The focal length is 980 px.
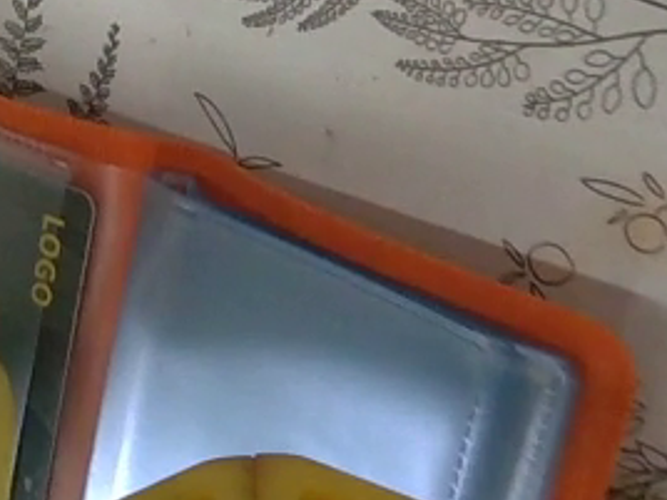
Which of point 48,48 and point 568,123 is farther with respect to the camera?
point 48,48

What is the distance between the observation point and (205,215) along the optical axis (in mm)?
139

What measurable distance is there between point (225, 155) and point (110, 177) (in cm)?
1.8

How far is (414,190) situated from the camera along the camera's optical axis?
0.453ft

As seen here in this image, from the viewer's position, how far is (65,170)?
5.79 inches

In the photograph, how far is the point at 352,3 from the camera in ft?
0.447

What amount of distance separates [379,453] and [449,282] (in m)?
0.024

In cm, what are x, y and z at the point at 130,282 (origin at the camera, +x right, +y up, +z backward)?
(-3.1, -0.5, -14.7)

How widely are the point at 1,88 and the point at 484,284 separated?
0.306 feet

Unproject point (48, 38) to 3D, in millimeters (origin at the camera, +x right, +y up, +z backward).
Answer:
(-49, 36, -161)

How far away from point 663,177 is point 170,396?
0.076 meters

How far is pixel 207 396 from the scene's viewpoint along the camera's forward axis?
0.144 m

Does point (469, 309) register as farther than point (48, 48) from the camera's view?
No

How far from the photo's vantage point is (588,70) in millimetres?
125

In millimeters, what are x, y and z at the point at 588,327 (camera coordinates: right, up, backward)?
(31, -9, -126)

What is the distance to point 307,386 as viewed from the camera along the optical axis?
13.6cm

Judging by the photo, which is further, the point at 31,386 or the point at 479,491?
the point at 31,386

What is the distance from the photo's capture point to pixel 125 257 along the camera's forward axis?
14.6cm

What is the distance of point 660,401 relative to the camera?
0.425 ft

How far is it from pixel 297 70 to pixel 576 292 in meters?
0.050

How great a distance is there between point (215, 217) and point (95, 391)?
36 mm
